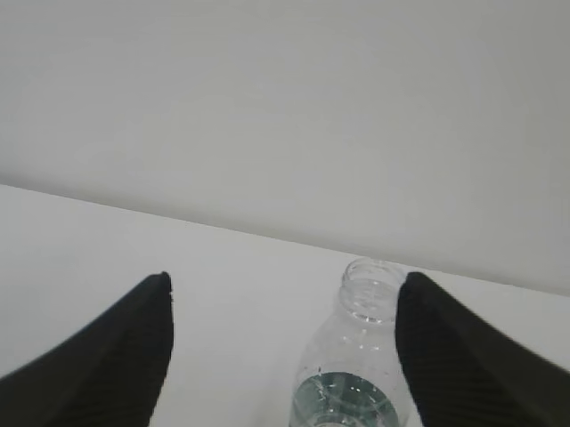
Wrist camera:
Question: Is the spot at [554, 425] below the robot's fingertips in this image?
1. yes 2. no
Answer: 1. yes

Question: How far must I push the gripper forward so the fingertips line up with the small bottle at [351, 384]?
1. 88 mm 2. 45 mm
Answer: 2. 45 mm

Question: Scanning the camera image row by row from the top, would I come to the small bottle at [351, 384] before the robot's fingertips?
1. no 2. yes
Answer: 1. no

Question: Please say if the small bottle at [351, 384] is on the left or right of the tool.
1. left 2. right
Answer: 2. right

